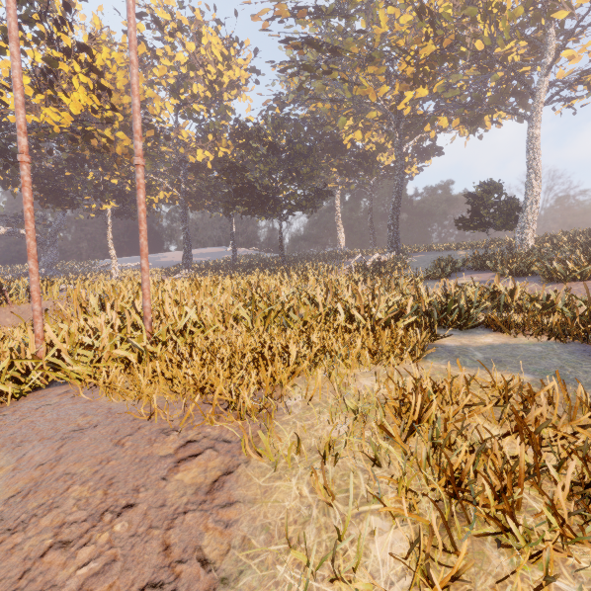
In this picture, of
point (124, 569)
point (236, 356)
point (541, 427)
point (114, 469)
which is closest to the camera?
point (124, 569)

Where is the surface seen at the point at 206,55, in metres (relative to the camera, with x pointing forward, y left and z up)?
(40.19, 11.44, 30.67)

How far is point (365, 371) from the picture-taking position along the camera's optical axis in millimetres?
5035

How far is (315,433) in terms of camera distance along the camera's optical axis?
135 inches

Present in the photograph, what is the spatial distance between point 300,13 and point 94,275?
149 ft

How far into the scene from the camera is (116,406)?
15.3 ft

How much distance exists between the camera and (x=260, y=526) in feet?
8.15

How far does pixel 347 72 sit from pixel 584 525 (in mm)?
34932

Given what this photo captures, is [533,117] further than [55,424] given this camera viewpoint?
Yes

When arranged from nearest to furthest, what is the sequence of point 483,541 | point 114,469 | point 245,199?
1. point 483,541
2. point 114,469
3. point 245,199

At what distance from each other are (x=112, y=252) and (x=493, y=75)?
50.5m

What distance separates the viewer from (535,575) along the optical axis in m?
1.86

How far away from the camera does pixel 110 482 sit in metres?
3.08

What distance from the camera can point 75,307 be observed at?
9.69 m

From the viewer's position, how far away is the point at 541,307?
31.4 feet

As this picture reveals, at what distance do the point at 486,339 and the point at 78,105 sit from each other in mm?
28640

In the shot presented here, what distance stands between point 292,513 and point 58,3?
88.3 ft

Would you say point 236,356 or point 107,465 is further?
point 236,356

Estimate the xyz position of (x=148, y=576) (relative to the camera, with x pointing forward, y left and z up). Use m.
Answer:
(2.26, 1.04, -2.00)

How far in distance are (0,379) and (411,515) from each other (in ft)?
24.9

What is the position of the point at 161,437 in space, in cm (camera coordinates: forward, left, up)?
(375, 158, -168)

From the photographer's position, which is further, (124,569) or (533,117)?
(533,117)

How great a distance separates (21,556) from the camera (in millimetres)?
2423
